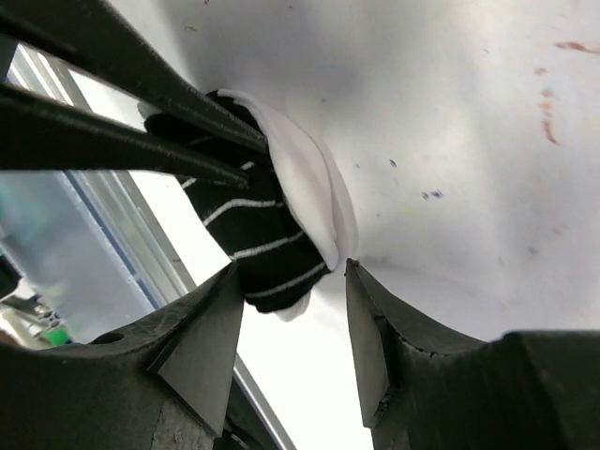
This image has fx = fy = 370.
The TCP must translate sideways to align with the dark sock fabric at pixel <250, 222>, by 15 millimeters to the left.
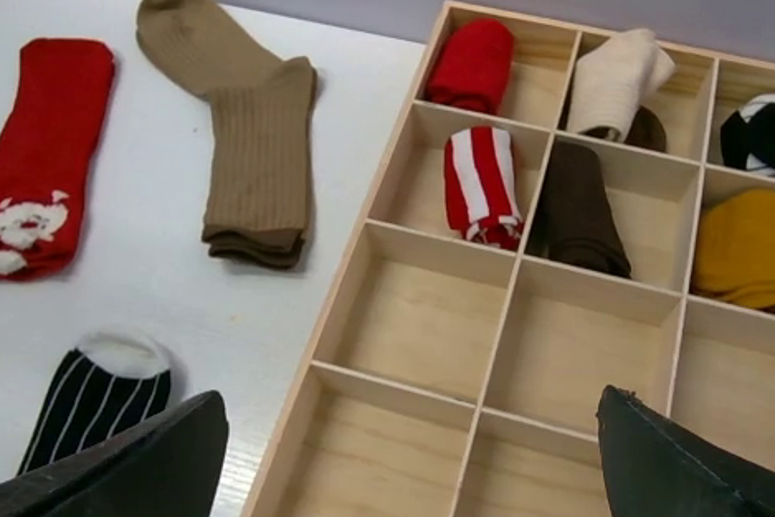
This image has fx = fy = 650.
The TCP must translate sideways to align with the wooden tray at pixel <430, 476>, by 4 millimeters to the right.
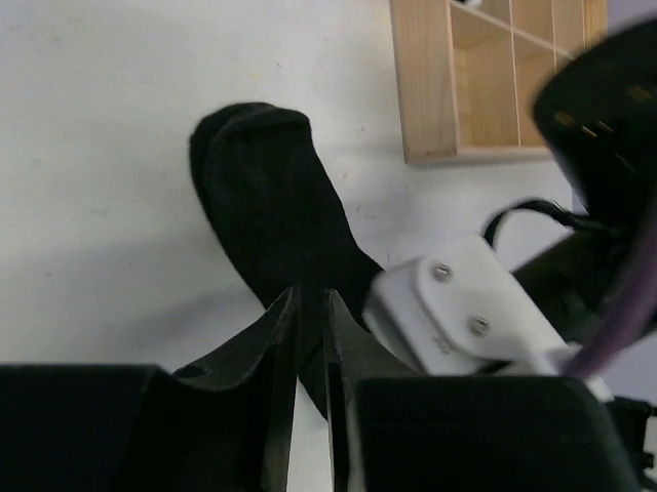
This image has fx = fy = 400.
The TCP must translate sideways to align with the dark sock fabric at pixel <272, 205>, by 29 millimeters to the left.
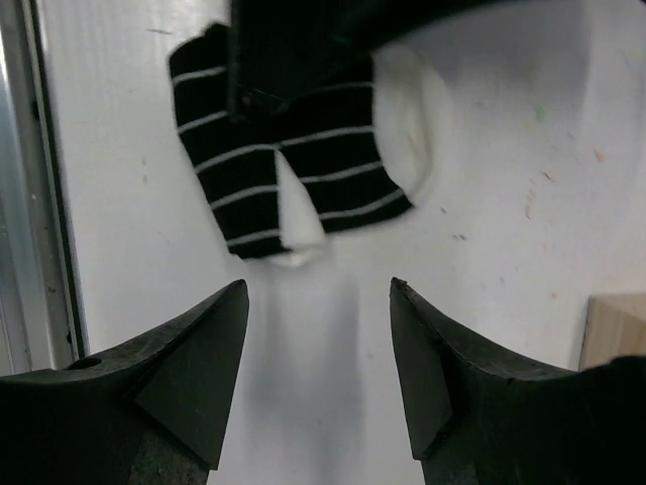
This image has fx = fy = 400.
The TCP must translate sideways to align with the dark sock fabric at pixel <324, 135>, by 2 millimeters to the right.
